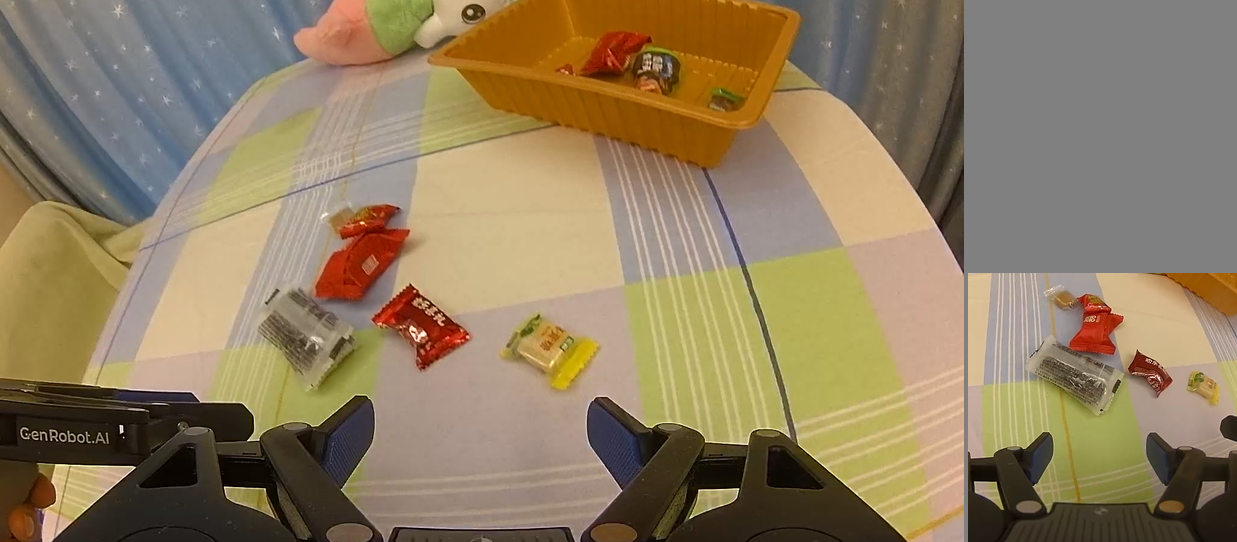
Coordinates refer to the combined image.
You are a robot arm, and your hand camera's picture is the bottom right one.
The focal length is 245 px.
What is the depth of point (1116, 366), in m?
0.269
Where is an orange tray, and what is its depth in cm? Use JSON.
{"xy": [1231, 292], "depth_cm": 31.6}
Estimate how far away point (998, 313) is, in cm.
26.1
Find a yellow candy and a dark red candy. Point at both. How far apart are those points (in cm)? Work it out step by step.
Yellow candy: at (1203, 386), depth ≈ 27.2 cm
Dark red candy: at (1148, 372), depth ≈ 25.6 cm
Gap across the image ≈ 7.2 cm
Depth gap = 27.2 - 25.6 = 1.6 cm
Distance = sqrt(gap across the image^2 + depth gap^2) = sqrt(7.2^2 + 1.6^2) = 7.4 cm
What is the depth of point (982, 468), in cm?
8.5
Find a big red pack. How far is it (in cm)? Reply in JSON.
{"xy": [1094, 331], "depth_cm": 25.3}
